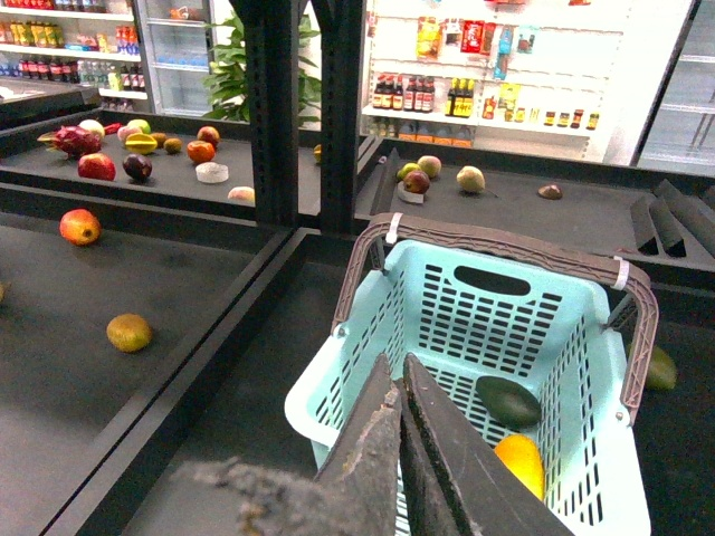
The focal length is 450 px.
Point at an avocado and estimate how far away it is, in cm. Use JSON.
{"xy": [507, 401], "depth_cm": 58.5}
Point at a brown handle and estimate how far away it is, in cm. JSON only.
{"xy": [497, 242], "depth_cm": 42.1}
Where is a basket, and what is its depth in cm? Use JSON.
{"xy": [475, 315], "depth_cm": 65.7}
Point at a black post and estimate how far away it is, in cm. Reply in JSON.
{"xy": [269, 21], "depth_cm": 78.3}
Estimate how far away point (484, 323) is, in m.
0.657
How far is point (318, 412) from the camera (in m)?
0.425
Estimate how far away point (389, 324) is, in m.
0.610
